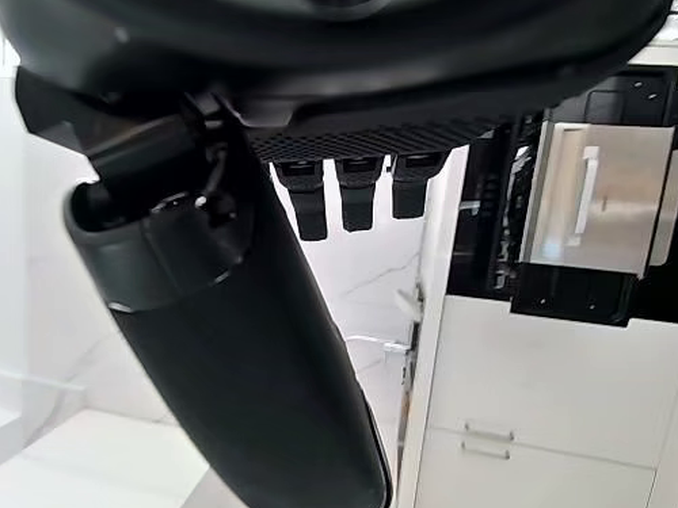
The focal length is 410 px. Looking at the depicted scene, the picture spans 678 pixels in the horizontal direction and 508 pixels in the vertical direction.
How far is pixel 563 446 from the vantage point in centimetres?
116.0

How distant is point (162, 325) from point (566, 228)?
0.967 meters

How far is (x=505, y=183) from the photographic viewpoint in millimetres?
1099

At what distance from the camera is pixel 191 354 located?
69 mm

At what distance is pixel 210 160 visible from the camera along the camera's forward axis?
6.1 centimetres

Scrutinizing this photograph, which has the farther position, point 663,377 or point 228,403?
point 663,377

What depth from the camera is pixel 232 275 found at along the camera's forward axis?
0.215 feet

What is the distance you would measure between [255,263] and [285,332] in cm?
1.5

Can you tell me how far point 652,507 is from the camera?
1139 millimetres

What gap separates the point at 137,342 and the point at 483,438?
4.290 feet

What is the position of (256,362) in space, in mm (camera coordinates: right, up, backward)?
(-15, -20, -73)

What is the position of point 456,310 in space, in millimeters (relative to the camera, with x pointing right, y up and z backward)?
(324, -161, -1167)

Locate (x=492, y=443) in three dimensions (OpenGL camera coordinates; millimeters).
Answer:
(430, -537, -1186)

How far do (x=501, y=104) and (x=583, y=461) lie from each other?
1.392 m

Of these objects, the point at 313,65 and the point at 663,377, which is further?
the point at 663,377

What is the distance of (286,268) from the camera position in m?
0.073

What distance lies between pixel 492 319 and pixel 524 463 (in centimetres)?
42.0

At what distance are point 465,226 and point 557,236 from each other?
0.260 meters

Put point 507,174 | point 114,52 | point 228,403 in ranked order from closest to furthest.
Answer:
point 114,52, point 228,403, point 507,174

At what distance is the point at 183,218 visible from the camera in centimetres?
6.0

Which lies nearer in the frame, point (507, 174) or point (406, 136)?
point (406, 136)

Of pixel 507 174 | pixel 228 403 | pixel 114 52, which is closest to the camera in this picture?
pixel 114 52

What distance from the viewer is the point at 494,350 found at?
1.162 metres
